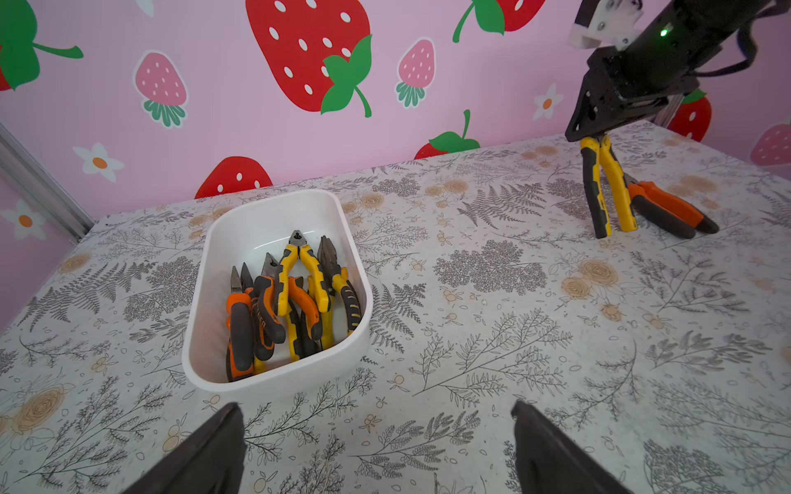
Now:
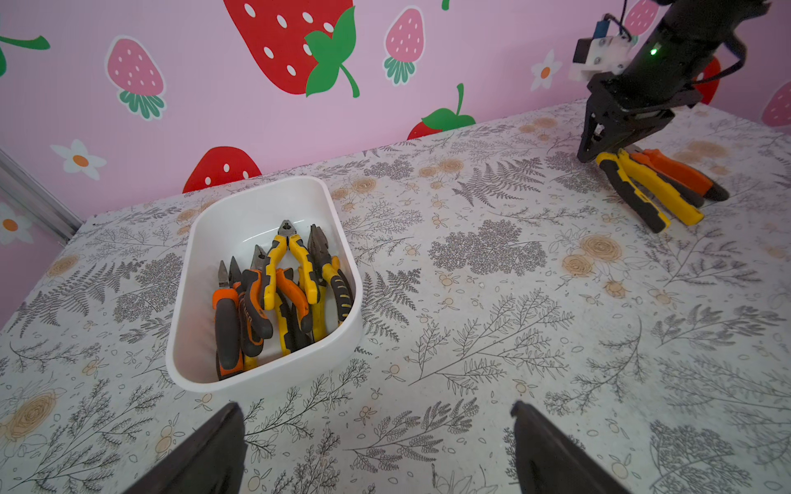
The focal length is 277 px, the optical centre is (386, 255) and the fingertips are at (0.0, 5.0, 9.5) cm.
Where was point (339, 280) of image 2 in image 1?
[349, 290]
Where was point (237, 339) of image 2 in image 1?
[250, 342]
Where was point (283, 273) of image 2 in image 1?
[294, 281]
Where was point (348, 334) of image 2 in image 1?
[356, 343]
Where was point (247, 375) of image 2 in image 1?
[257, 379]
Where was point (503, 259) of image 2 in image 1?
[505, 279]
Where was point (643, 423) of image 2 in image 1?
[637, 442]
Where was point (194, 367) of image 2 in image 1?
[208, 368]
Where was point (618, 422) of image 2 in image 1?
[614, 440]
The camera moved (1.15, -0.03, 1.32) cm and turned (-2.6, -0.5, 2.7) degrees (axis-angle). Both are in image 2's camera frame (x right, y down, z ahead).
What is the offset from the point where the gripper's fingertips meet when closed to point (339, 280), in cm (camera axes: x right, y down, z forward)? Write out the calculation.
In image 1: (349, 290)
Lens distortion: small
Without the rotation = (349, 290) rotated by (2.6, 0.5, -2.7) degrees = (353, 279)
Parallax in x = 353 − 339 = 14 px
Pixels from centre = 353 − 386 = -33 px
Depth = (focal length × move right − pixels from centre × move ahead) ÷ parallax = (277 × 1.15 − (-33) × 1.32) ÷ 14 = (318.55 − (-43.56)) ÷ 14 = 362.11 ÷ 14 = 25.9 cm
Right of the camera ≈ -4.4 cm
Down from the camera ≈ 2.1 cm
From the fingertips = (right, down, depth) − fingertips = (-4.4, 2.1, 25.9) − (0.0, 5.0, 9.5) = (-4.4, -2.9, 16.4) cm
If I closed now, would that point be between the fingertips? no
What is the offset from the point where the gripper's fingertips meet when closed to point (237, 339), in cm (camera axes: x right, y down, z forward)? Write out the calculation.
In image 1: (250, 342)
Lens distortion: small
Without the rotation = (250, 342) rotated by (2.6, 0.5, -2.7) degrees = (259, 334)
Parallax in x = 259 − 237 = 22 px
Pixels from centre = 259 − 386 = -127 px
Depth = (focal length × move right − pixels from centre × move ahead) ÷ parallax = (277 × 1.15 − (-127) × 1.32) ÷ 22 = (318.55 − (-167.64)) ÷ 22 = 486.19 ÷ 22 = 22.1 cm
Right of the camera ≈ -11.9 cm
Down from the camera ≈ 6.2 cm
From the fingertips = (right, down, depth) − fingertips = (-11.9, 6.2, 22.1) − (0.0, 5.0, 9.5) = (-11.9, 1.2, 12.6) cm
If I closed now, would that point be between the fingertips? no
